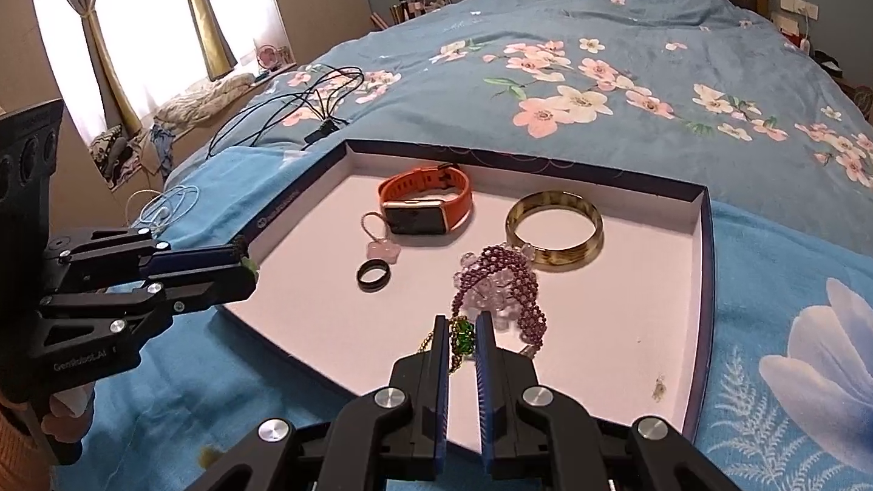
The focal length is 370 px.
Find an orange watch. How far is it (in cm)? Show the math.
Location: (427, 203)
Edges: (379, 206), (471, 196)
Size in pixels = √((471 - 379)² + (206 - 196)²) = 93 px
Physical size ≈ 6.2 cm
Distance = focal length · physical size / size in pixels = 370 · 6.2 / 93 = 24.7 cm
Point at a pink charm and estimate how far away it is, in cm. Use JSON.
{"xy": [382, 249], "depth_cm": 23.7}
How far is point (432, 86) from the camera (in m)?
0.575
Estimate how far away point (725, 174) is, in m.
0.352
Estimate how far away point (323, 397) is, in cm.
17.3
